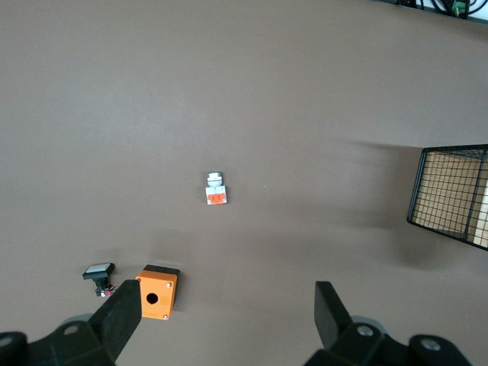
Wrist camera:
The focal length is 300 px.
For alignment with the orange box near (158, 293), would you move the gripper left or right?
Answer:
left
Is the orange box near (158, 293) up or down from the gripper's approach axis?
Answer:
down
